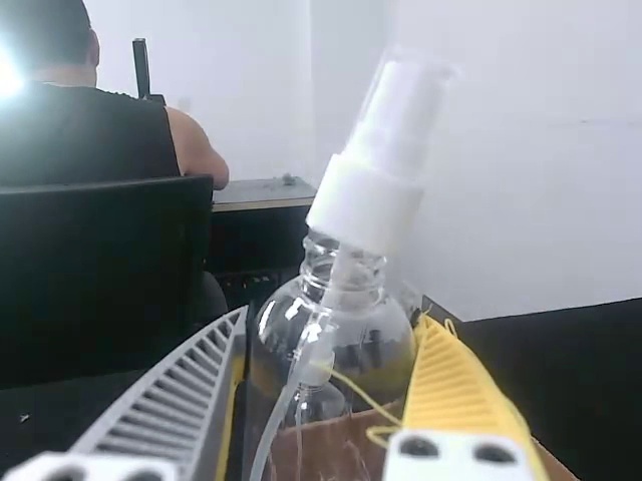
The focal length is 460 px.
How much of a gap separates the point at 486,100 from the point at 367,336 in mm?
1195

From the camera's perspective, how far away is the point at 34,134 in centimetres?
64.9

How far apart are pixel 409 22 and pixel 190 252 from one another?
1.146m

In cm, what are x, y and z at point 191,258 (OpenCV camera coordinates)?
(-17.2, 3.5, 66.9)

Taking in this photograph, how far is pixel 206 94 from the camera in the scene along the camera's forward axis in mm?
1949

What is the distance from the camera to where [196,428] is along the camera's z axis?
0.087 meters

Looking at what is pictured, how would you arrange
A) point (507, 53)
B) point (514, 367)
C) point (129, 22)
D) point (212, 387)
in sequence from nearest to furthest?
1. point (212, 387)
2. point (514, 367)
3. point (507, 53)
4. point (129, 22)

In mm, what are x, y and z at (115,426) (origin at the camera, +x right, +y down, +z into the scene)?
(-36, 36, 85)

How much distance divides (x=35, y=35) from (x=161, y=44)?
129.4 centimetres

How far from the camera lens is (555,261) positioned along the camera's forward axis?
3.265ft

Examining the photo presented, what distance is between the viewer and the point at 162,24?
1870mm

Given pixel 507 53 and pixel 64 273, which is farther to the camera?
pixel 507 53

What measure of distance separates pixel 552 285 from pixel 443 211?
41.2 cm

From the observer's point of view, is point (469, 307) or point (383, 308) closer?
point (383, 308)

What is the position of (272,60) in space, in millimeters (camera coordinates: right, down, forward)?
(-153, -737, 1938)

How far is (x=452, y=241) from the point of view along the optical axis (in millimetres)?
1322

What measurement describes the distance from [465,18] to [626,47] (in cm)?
48.4

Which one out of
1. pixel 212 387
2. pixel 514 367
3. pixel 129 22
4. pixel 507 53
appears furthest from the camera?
pixel 129 22

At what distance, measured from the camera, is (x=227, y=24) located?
189.6 centimetres

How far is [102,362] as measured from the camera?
668 mm

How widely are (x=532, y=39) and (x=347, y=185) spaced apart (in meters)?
1.109

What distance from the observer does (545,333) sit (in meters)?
0.539

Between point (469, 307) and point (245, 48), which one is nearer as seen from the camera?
point (469, 307)
